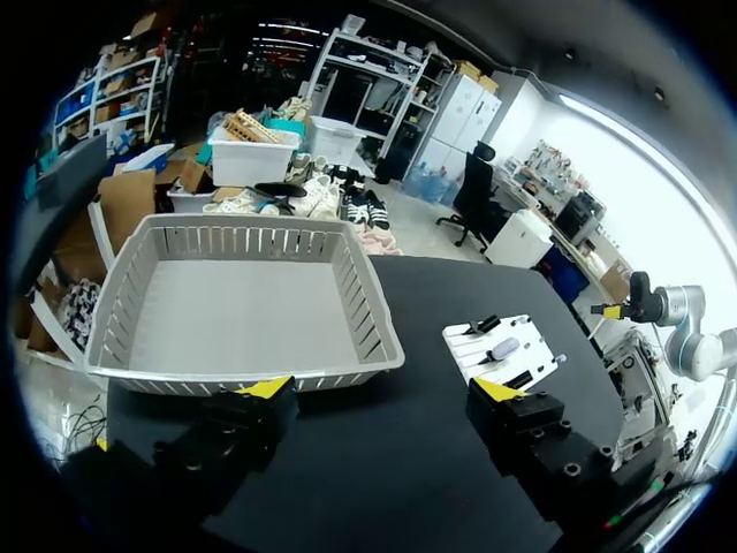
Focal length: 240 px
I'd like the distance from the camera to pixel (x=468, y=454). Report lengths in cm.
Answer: 25.4
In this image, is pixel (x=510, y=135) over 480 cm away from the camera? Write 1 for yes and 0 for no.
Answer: 0
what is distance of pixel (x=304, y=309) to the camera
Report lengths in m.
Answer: 0.324
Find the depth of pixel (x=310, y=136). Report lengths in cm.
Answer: 117.9
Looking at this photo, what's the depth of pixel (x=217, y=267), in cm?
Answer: 30.5
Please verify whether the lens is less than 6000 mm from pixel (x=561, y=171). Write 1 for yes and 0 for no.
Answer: 1
